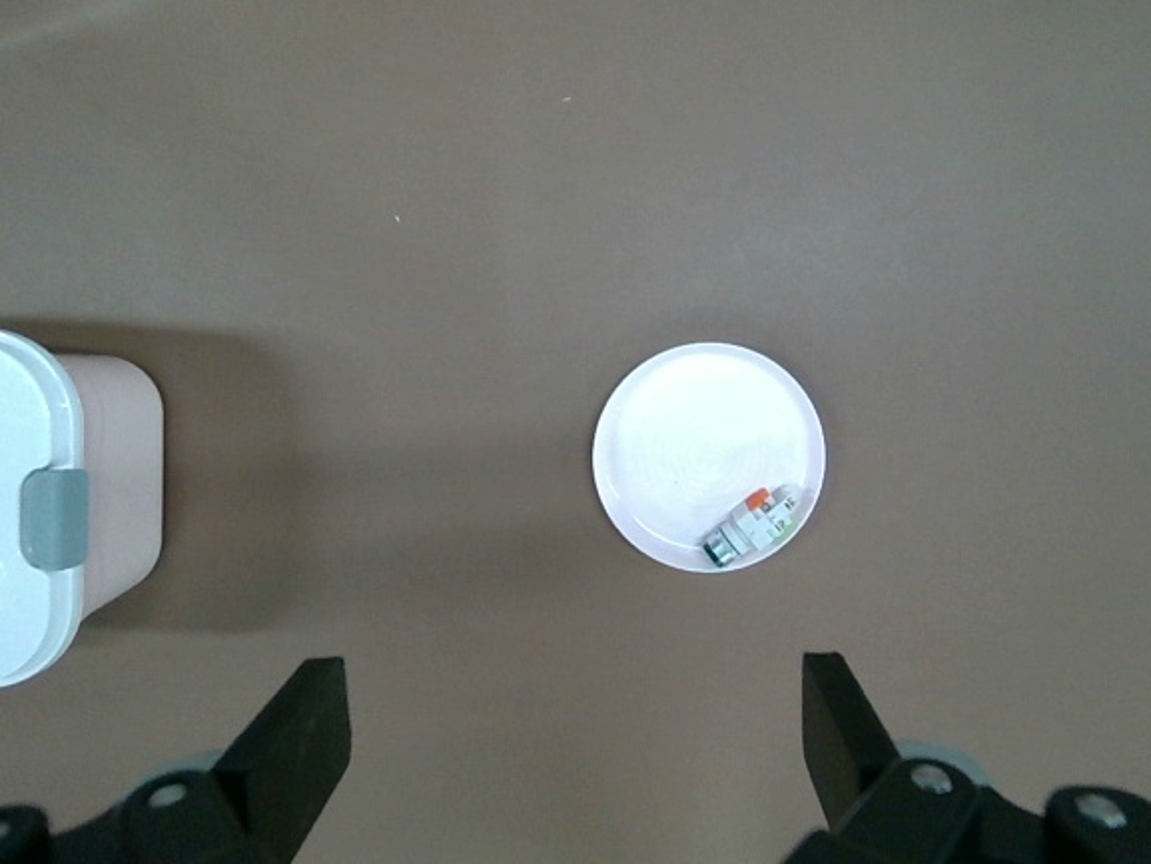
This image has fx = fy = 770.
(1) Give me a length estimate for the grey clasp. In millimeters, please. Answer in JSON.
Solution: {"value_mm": 66}
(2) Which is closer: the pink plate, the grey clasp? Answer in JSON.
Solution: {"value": "grey clasp"}
